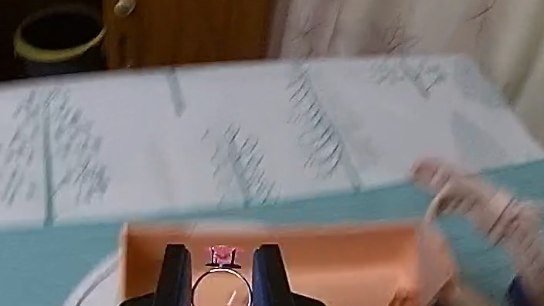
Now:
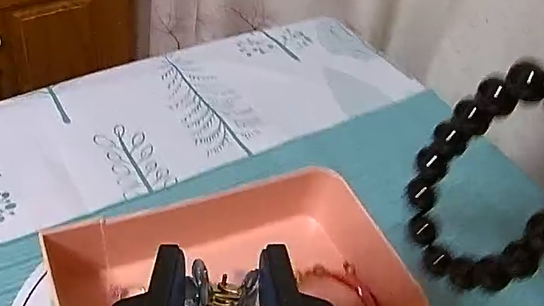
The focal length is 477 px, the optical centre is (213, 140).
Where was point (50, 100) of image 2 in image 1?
[167, 85]
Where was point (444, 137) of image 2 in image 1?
moved
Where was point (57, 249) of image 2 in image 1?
[135, 244]
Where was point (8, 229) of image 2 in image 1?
[93, 210]
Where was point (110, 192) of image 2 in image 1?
[206, 195]
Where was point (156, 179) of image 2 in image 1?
[256, 194]
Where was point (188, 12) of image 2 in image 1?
[326, 19]
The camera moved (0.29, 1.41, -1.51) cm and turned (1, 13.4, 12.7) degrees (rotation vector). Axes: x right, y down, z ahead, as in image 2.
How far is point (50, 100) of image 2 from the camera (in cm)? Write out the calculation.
Match in image 1: (167, 85)
Lens distortion: too large to triangulate
Depth ~ 37.8 cm
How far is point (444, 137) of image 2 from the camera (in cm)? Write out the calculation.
Match in image 1: it moved, so can't triangulate
Depth ~ 14.5 cm
